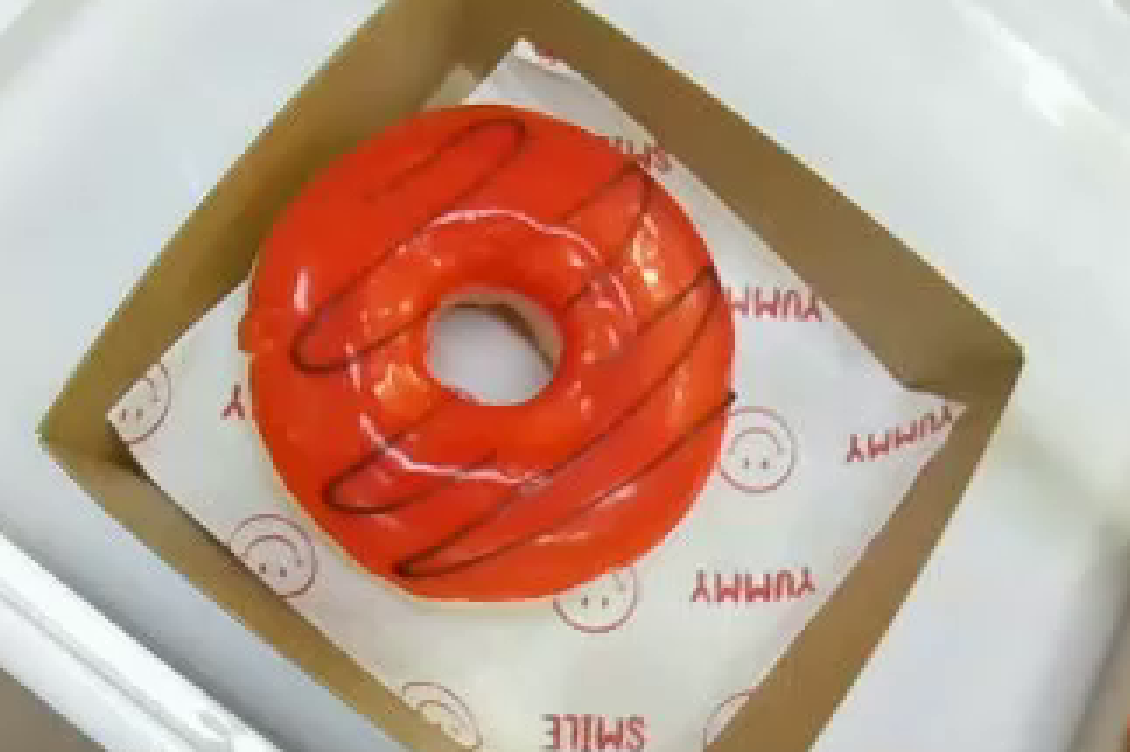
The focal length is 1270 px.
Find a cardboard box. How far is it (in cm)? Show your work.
Position in the image: (432, 47)
Opposite edges: (229, 174), (867, 652)
Span in pixels = sqrt((867 - 229)^2 + (652 - 174)^2) = 797 px
Actual span ≈ 14.6 cm
Depth = focal length * actual span / span in pixels = 1270 * 14.6 / 797 = 23.3 cm
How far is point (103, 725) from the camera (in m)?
0.212
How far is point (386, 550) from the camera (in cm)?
21.4
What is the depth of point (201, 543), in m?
0.227
